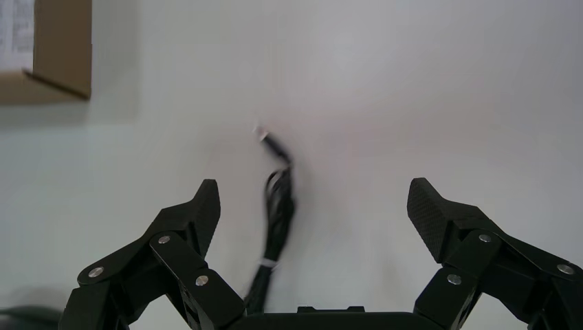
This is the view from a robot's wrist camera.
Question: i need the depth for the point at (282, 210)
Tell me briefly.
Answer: Somewhere near 24.5 centimetres.

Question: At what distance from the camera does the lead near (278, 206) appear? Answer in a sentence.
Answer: The depth is 24.6 centimetres.

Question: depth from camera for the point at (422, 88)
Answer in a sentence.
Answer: The depth is 24.1 centimetres.

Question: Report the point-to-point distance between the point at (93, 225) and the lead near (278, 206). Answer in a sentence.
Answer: I'd say 17.3 centimetres.

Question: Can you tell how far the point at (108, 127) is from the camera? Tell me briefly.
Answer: Roughly 27.3 centimetres from the viewpoint.

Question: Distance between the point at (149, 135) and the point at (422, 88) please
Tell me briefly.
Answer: roughly 23.8 centimetres

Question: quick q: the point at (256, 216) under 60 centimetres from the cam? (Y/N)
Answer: Y.

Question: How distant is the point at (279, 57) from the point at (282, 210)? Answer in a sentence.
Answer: That's roughly 12.9 centimetres.

